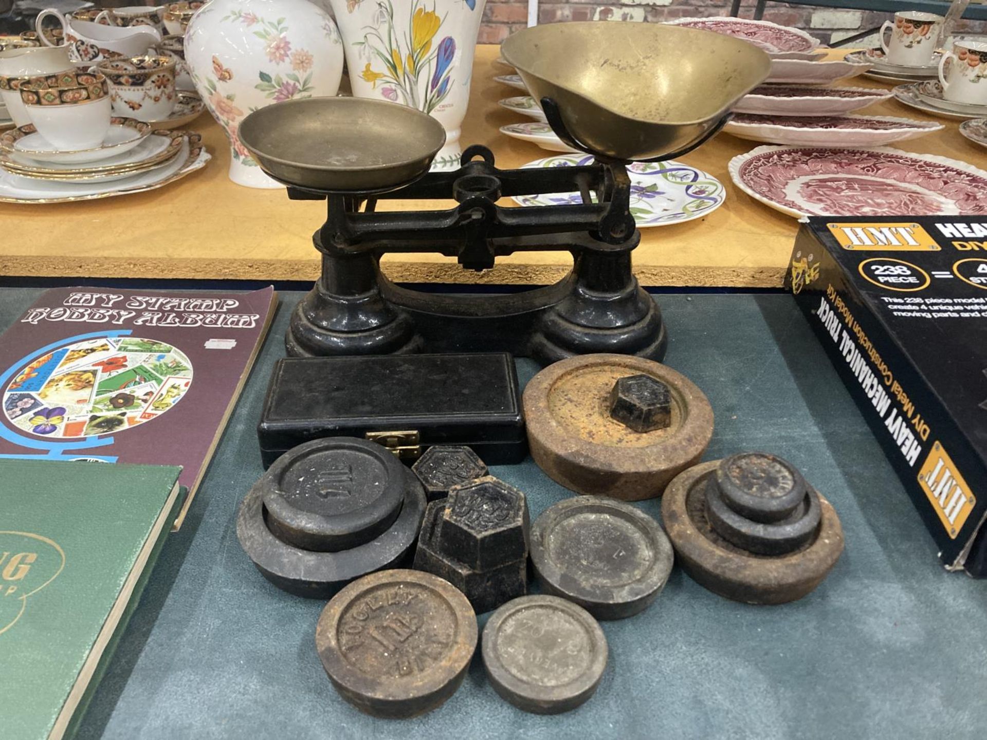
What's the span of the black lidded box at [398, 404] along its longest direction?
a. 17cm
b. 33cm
a.
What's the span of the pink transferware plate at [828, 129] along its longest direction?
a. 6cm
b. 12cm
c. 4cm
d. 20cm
d.
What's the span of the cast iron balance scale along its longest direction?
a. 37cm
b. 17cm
a.
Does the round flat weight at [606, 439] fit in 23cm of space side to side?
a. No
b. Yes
b.
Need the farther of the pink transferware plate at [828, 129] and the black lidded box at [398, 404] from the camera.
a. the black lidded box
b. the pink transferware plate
b.
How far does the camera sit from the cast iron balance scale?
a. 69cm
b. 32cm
a.
